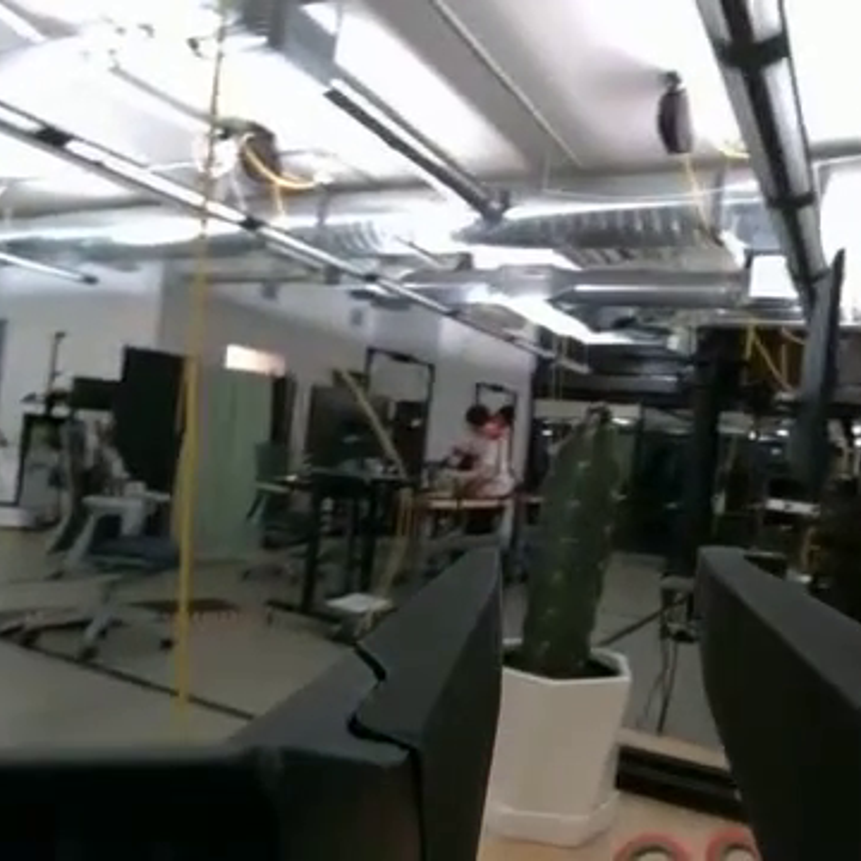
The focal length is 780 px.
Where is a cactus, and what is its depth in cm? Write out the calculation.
Pixel: (568, 575)
Edges: (529, 536), (612, 549)
Apparent span = √((612 − 529)² + (549 − 536)²) = 84 px
Actual span ≈ 7.7 cm
Depth = focal length × actual span / apparent span = 780 × 7.7 / 84 = 71.5 cm
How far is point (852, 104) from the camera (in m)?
3.740
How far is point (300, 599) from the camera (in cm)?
543.1
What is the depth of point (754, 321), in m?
5.462
